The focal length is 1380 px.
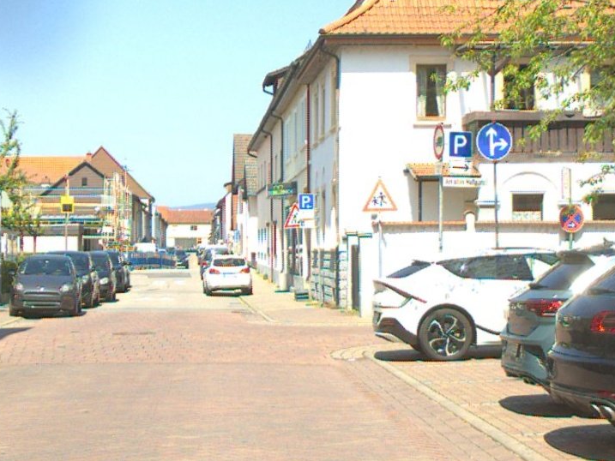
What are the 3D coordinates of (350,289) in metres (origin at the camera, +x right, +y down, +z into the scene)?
(1.05, 1.37, 34.17)

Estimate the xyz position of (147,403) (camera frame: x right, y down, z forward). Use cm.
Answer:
(-162, 167, 1395)

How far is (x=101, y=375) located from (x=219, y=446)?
661cm

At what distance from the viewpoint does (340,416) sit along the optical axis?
13157mm

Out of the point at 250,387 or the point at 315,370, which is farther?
the point at 315,370

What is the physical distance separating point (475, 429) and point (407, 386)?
428 cm

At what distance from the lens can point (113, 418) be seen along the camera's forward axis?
1273cm

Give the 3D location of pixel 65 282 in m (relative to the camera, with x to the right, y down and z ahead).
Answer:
(-6.00, 1.23, 34.10)

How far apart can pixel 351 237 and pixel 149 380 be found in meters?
17.8

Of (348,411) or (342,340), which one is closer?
(348,411)

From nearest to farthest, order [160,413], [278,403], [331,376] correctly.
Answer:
[160,413]
[278,403]
[331,376]

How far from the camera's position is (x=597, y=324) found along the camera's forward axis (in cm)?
1007

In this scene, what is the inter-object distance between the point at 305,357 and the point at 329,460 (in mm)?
10728

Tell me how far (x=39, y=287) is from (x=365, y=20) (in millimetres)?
10552

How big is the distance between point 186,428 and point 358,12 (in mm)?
25039

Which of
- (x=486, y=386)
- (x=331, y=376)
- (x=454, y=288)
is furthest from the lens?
(x=454, y=288)

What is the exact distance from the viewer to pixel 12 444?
439 inches

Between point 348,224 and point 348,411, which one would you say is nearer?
point 348,411

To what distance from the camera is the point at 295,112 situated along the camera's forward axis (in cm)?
5189

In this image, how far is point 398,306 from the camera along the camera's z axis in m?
20.0

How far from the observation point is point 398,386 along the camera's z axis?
16.7 metres

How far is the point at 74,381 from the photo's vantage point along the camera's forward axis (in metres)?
16.7

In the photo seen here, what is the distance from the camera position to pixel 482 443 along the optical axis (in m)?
11.5
